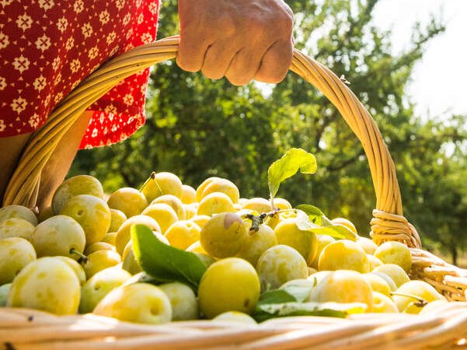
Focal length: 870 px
1. Longest visible extent of the mirabelle plum at 136,304 in mm?
37
